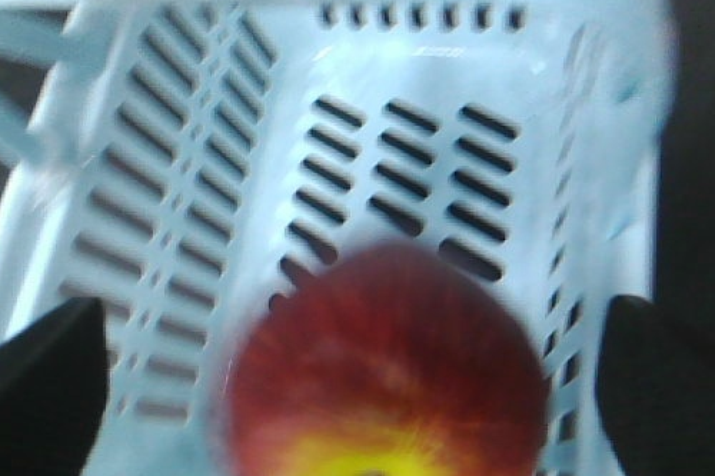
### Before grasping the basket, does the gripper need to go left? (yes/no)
yes

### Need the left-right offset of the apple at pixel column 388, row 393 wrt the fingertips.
Looks like 0.7 cm right.

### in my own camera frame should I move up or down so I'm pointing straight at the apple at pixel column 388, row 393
Down from the camera's view.

